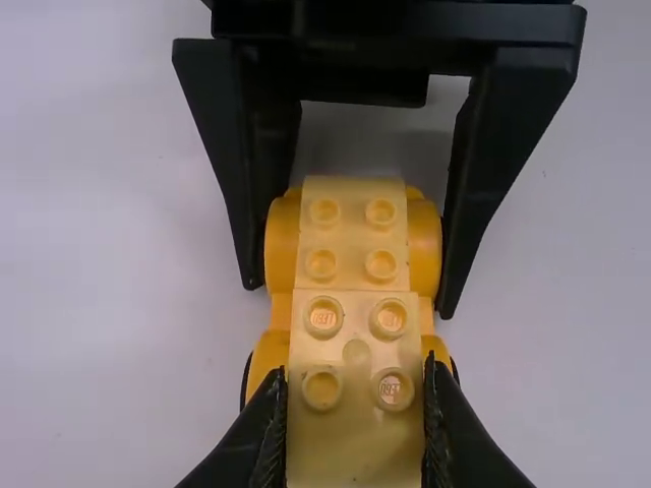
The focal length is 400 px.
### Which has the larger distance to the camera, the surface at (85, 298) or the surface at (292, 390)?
The surface at (85, 298)

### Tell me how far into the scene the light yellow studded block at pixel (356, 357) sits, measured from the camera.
About 9.6cm

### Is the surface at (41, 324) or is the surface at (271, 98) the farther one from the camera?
The surface at (41, 324)

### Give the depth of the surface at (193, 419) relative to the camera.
About 13.8cm

